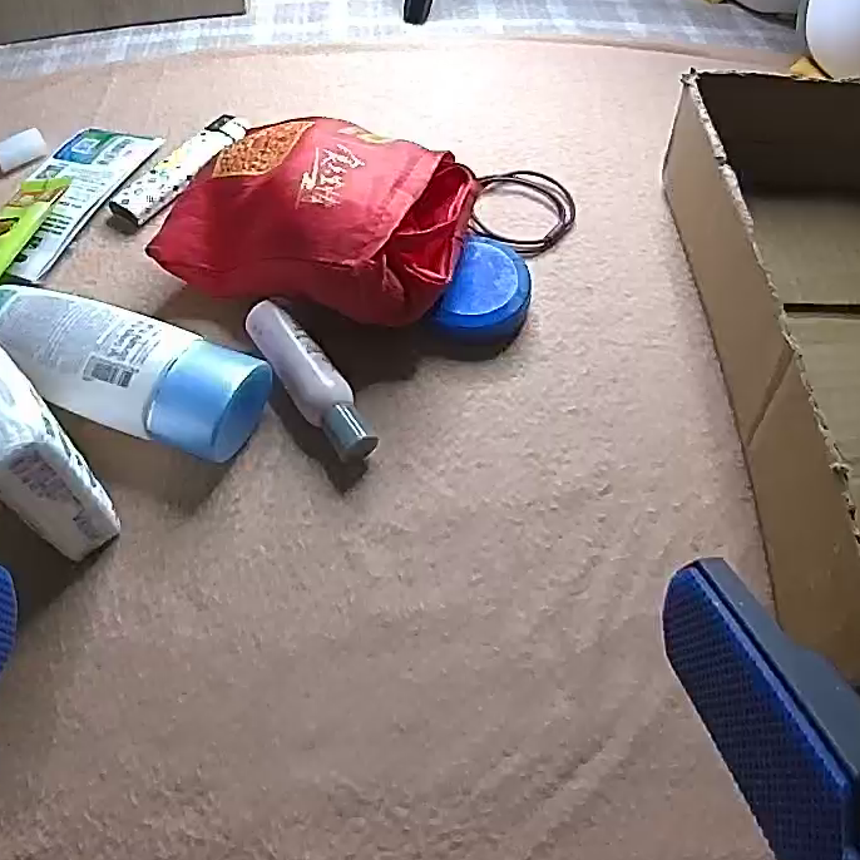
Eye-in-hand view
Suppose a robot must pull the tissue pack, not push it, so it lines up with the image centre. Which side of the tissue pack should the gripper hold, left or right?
right
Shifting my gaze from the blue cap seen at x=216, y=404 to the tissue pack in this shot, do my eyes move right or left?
left
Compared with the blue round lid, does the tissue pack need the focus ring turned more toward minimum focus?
yes
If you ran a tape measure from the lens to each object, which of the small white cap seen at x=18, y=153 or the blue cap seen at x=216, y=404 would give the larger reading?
the small white cap
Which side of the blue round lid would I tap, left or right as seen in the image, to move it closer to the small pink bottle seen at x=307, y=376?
right
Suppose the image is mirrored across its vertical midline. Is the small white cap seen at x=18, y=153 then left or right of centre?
right
